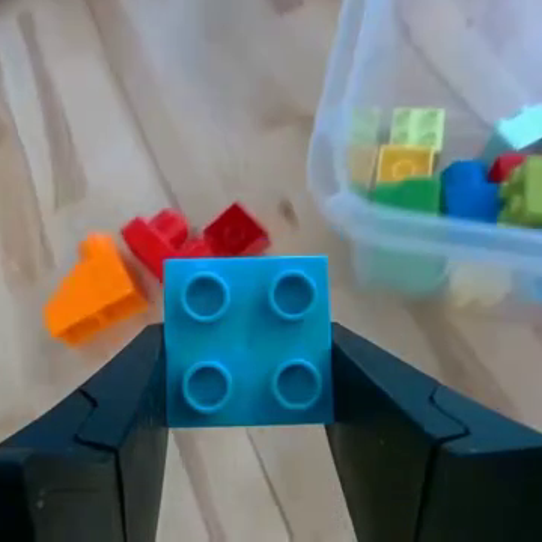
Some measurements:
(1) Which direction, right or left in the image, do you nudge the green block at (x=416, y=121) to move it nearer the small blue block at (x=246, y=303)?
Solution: left
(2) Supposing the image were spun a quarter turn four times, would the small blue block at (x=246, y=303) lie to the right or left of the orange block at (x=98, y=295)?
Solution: right
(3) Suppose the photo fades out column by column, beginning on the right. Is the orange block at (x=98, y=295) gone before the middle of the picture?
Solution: no
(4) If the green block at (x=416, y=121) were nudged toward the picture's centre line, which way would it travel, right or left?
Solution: left
